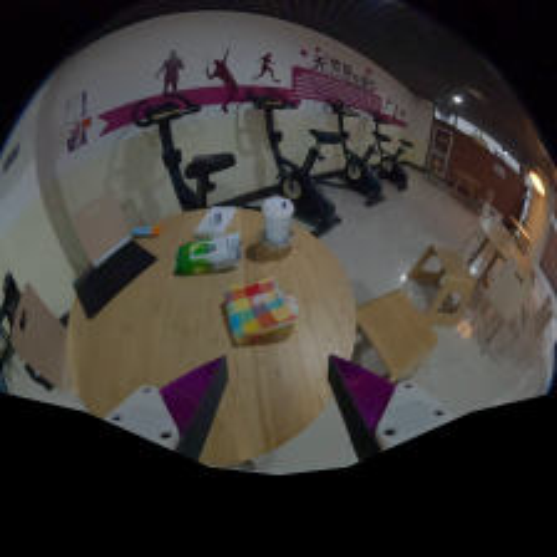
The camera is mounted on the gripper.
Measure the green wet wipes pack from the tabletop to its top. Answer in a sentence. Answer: It stands 45 millimetres high.
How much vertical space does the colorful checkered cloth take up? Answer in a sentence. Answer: Its top is 66 millimetres up.
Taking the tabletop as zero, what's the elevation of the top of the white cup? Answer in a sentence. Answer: Its top is 159 millimetres up.
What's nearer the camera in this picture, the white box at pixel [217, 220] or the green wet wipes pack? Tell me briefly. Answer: Closer: the green wet wipes pack
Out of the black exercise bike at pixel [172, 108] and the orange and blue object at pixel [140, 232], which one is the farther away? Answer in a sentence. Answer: The black exercise bike is further.
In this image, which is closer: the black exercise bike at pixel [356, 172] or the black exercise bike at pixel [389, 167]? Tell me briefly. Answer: Should be the black exercise bike at pixel [356, 172].
